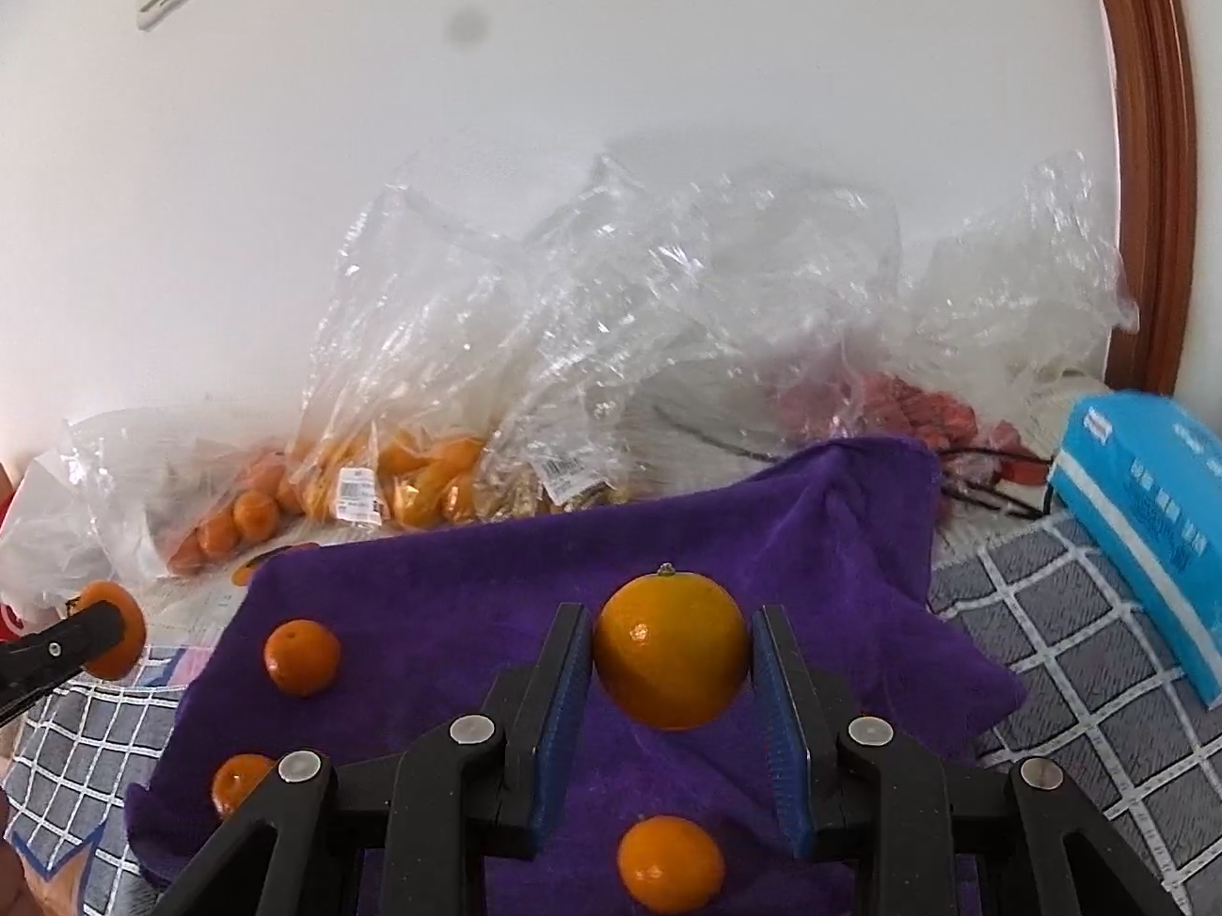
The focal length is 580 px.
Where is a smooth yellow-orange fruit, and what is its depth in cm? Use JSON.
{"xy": [668, 638], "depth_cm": 10.6}
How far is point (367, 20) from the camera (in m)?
0.274
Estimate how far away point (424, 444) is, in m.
0.355
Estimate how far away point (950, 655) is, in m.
0.173
